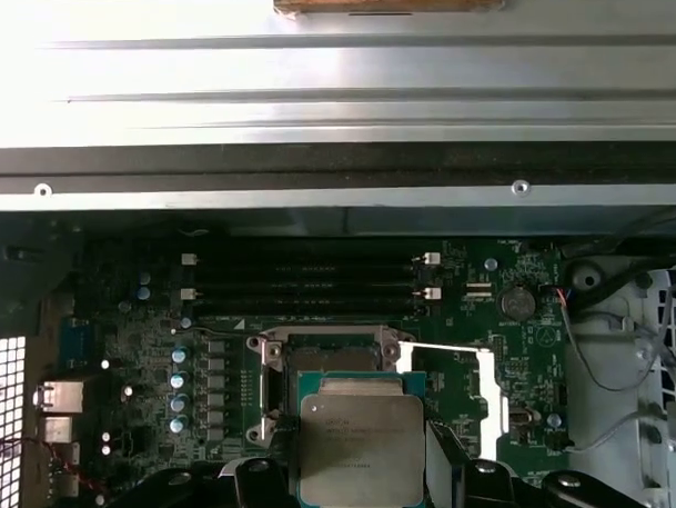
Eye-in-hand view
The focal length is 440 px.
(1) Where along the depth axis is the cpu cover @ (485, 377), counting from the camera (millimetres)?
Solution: roughly 220mm
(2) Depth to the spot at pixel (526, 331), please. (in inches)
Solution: roughly 10.6in
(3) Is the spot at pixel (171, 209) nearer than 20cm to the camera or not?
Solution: yes
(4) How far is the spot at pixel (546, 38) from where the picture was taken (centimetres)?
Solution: roughly 30.6cm
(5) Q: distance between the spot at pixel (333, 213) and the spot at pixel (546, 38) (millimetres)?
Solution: roughly 222mm
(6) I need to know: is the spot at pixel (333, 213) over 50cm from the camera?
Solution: no
